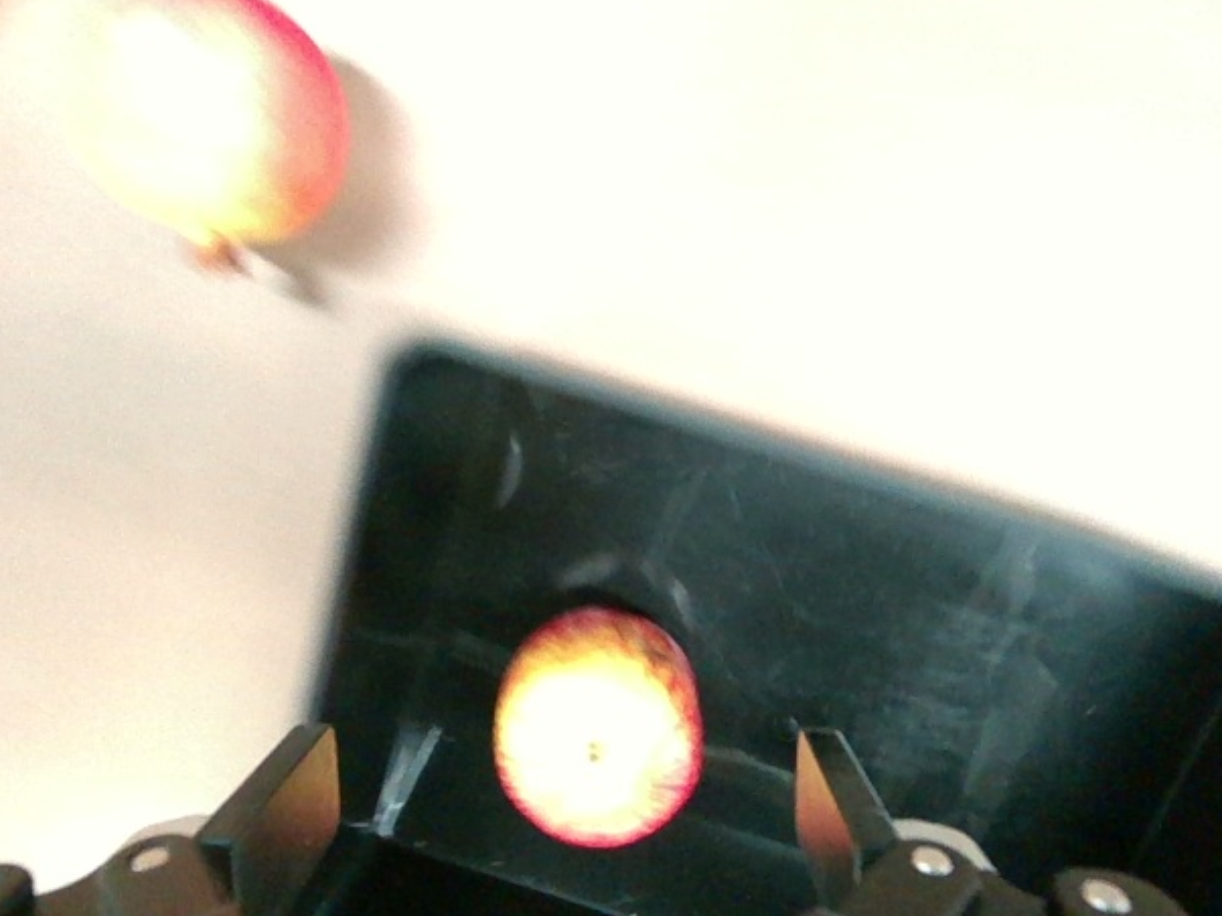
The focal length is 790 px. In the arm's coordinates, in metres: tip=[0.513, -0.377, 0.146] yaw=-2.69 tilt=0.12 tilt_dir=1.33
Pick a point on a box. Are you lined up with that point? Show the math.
Box: pixel (935, 629)
Spot straight below the gripper: (618, 566)
Error right in the picture ≈ 0.121 m
Error up in the picture ≈ -0.024 m
Picture right, in the arm's axes = (cos(yaw), sin(yaw)) = (cos(-2.69), sin(-2.69)) = (-0.900, -0.436)
Picture up, in the arm's axes = (-sin(yaw), cos(yaw)) = (0.436, -0.900)
Move = error right * picture right + error up * picture up = 0.121 * (-0.900, -0.436) + (-0.024) * (0.436, -0.900) = (-0.119, -0.031) m
Goal = tip + move = (0.513, -0.377) + (-0.119, -0.031) = (0.394, -0.408) m
Distance to move = sqrt((-0.119)^2 + (-0.031)^2) = 0.123 m
Lined up (within 0.02 m)? 0.123 >= 0.02, so no
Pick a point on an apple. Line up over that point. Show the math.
Apple: pixel (594, 728)
Spot straight below the gripper: (618, 566)
Error right in the picture ≈ -0.003 m
Error up in the picture ≈ -0.034 m
Picture right, in the arm's axes = (cos(yaw), sin(yaw)) = (cos(-2.69), sin(-2.69)) = (-0.900, -0.436)
Picture up, in the arm's axes = (-sin(yaw), cos(yaw)) = (0.436, -0.900)
Move = error right * picture right + error up * picture up = -0.003 * (-0.900, -0.436) + (-0.034) * (0.436, -0.900) = (-0.012, 0.032) m
Goal = tip + move = (0.513, -0.377) + (-0.012, 0.032) = (0.501, -0.345) m
Distance to move = sqrt((-0.012)^2 + 0.032^2) = 0.034 m
Lined up already (within 0.02 m)? 0.034 >= 0.02, so no
